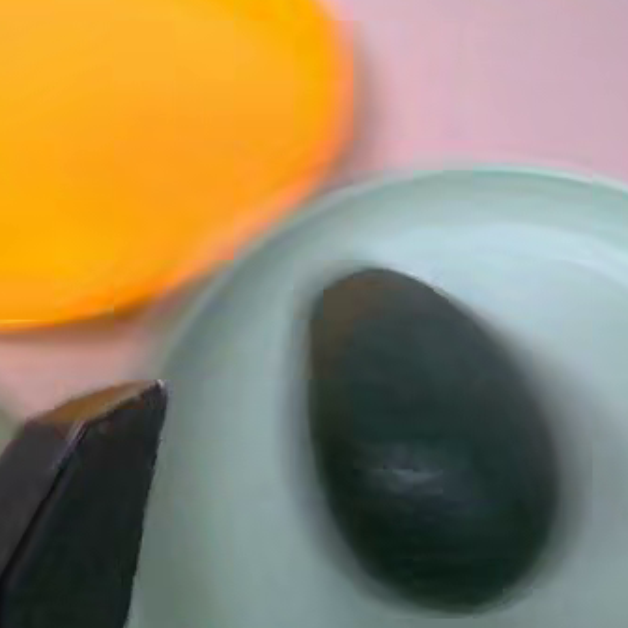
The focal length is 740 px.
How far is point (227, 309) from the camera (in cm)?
19.2
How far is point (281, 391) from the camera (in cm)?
18.6
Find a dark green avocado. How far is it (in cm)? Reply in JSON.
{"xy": [430, 428], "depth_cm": 14.6}
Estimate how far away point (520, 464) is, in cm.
14.4
